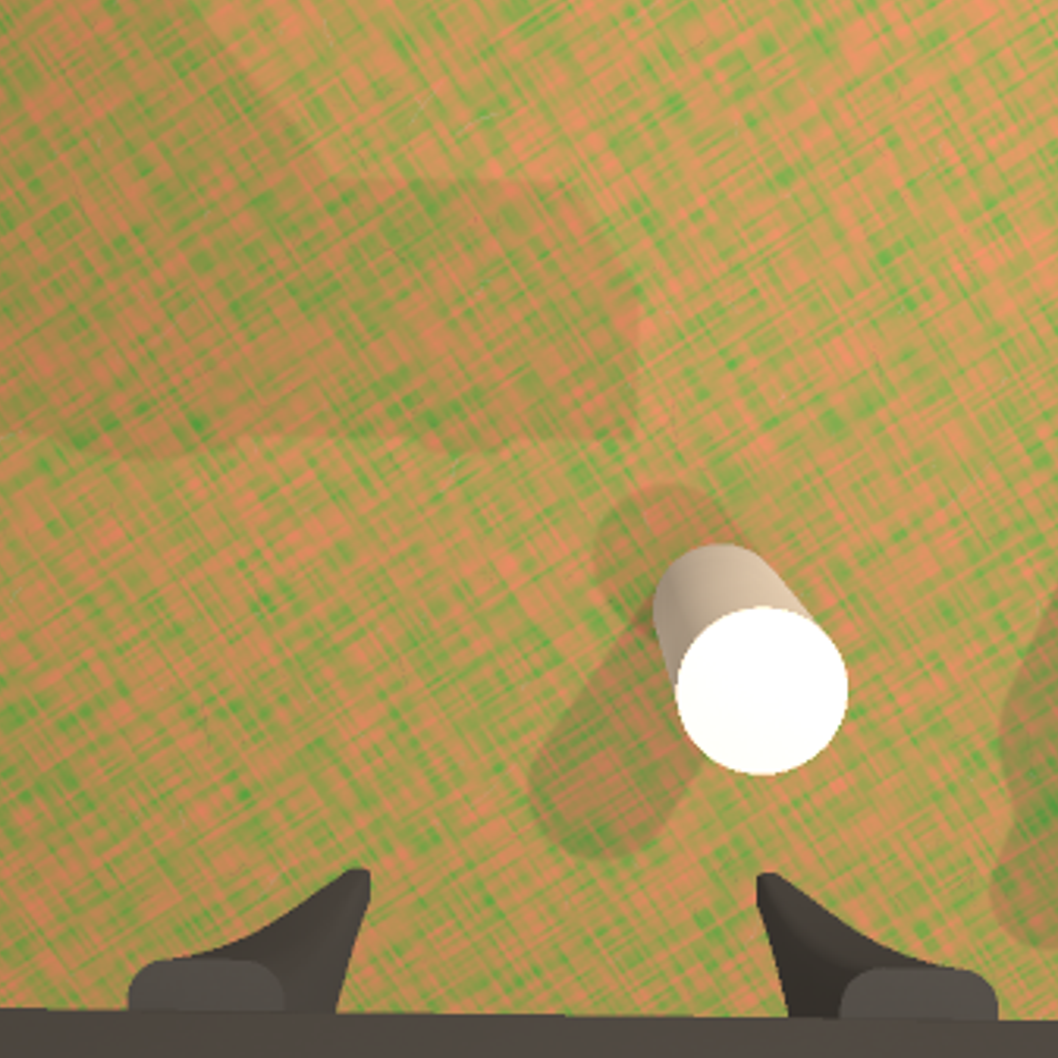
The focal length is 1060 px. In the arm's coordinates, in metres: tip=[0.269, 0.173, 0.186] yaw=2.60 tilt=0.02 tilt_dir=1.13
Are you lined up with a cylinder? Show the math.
Cylinder: at (745, 660)
Going straight down, the gripper lands at: (565, 593)
Error right in the image ≈ 0.044 m
Error up in the image ≈ 0.003 m
Image right, in the arm's axes = (cos(yaw), sin(yaw)) = (cos(2.60), sin(2.60)) = (-0.857, 0.516)
Image up, in the arm's axes = (-sin(yaw), cos(yaw)) = (-0.516, -0.857)
Move = error right * image right + error up * image up = 0.044 * (-0.857, 0.516) + 0.003 * (-0.516, -0.857) = (-0.039, 0.020) m
Target = tip + move = (0.269, 0.173) + (-0.039, 0.020) = (0.230, 0.193) m
Distance to move = sqrt((-0.039)^2 + 0.020^2) = 0.044 m
Lined up (within 0.02 m)? 0.044 >= 0.02, so no
